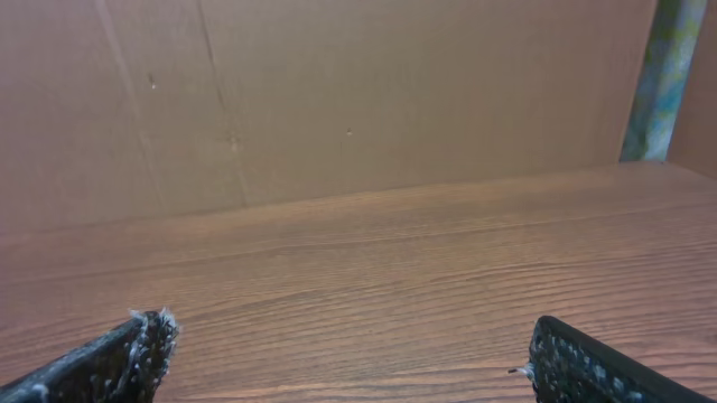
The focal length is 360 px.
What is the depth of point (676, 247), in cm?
40.8
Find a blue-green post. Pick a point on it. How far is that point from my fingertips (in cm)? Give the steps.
Where the fingertips would meet: at (354, 333), depth ≈ 9.5 cm
Blue-green post: at (663, 67), depth ≈ 59.7 cm
Ahead = object depth - fingertip depth = 59.7 - 9.5 = 50.2 cm
Right of the fingertips ≈ 51.1 cm
Down from the fingertips ≈ -25.4 cm
Distance = sqrt(ahead^2 + right^2 + down^2) = sqrt(50.2^2 + 51.1^2 + (-25.4)^2) = 76.0 cm
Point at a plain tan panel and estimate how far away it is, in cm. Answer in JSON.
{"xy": [335, 91], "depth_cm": 57.3}
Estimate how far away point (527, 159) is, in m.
0.637
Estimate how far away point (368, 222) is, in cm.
54.1
